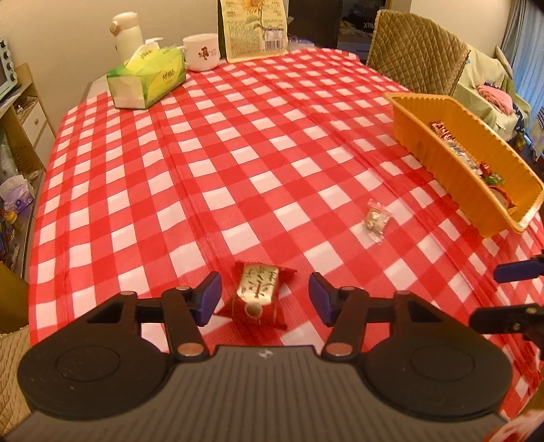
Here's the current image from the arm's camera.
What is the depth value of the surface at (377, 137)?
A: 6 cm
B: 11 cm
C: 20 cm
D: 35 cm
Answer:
D
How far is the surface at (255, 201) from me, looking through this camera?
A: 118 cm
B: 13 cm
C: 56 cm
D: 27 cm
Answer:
D
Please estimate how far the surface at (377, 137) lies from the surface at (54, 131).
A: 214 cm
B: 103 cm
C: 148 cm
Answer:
C
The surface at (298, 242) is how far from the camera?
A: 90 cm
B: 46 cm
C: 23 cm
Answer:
C
